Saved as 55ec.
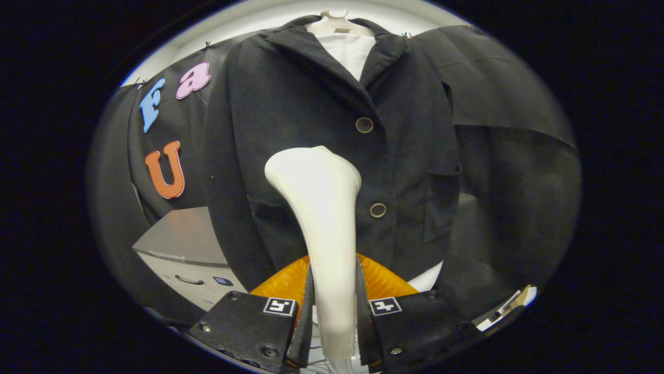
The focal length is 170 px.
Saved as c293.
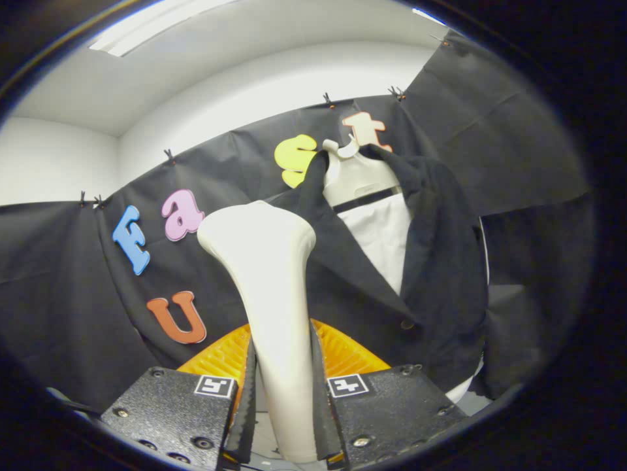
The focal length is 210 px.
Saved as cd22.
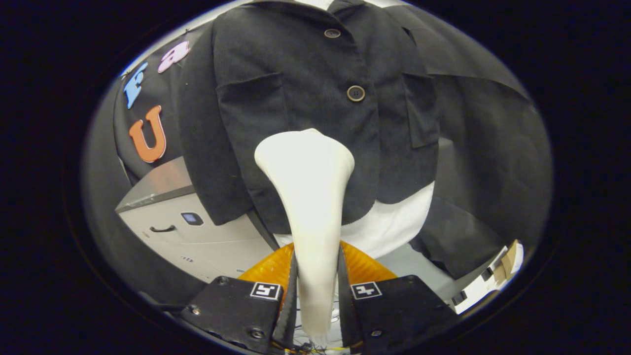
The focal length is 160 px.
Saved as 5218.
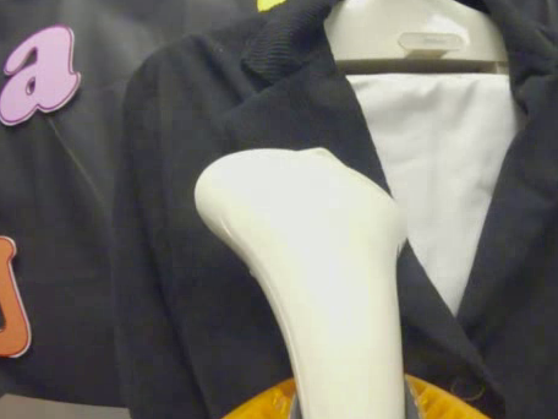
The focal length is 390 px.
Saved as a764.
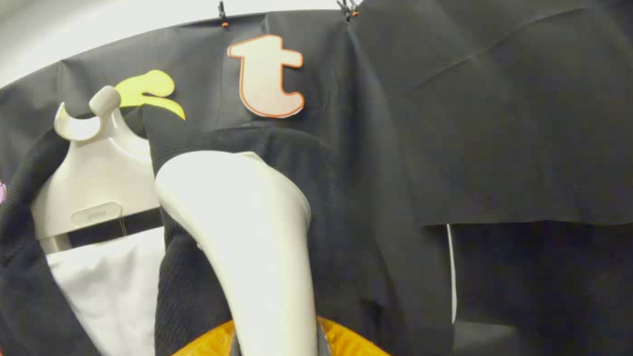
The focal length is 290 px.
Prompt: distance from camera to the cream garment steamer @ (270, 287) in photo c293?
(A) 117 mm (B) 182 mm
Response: (A) 117 mm

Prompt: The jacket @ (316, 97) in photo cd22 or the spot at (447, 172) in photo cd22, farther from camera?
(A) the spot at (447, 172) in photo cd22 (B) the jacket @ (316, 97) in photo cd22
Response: (A) the spot at (447, 172) in photo cd22

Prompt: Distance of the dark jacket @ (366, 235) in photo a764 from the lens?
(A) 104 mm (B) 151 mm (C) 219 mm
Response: (C) 219 mm

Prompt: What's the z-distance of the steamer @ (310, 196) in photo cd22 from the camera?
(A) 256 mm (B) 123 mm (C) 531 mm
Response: (B) 123 mm

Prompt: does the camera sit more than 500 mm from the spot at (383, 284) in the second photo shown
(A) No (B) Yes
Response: (A) No

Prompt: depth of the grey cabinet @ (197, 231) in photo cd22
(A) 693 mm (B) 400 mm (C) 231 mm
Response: (C) 231 mm

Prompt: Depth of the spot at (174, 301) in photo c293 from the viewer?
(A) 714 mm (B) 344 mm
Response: (A) 714 mm

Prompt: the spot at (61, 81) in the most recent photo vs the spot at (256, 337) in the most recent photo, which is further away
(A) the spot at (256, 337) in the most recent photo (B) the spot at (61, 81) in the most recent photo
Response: (B) the spot at (61, 81) in the most recent photo

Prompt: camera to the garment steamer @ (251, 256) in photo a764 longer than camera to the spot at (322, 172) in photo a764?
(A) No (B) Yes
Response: (A) No

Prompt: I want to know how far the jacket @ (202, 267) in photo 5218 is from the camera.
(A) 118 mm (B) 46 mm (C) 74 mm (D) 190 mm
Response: (D) 190 mm

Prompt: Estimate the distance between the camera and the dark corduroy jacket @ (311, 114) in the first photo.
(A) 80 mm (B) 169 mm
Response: (B) 169 mm

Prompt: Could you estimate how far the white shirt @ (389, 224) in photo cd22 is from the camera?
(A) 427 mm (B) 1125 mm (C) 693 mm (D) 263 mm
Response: (D) 263 mm

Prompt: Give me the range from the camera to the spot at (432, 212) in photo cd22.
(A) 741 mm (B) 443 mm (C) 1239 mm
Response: (A) 741 mm

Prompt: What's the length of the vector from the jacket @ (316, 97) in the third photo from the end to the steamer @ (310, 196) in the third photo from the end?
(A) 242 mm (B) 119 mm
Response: (B) 119 mm

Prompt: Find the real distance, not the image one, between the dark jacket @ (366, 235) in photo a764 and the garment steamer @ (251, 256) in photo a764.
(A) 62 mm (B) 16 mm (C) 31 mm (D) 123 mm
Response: (D) 123 mm

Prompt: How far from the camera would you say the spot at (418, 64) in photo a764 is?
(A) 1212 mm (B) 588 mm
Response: (B) 588 mm

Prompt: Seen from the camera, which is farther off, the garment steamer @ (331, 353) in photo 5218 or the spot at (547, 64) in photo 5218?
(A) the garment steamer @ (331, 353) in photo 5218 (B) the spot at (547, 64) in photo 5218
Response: (B) the spot at (547, 64) in photo 5218

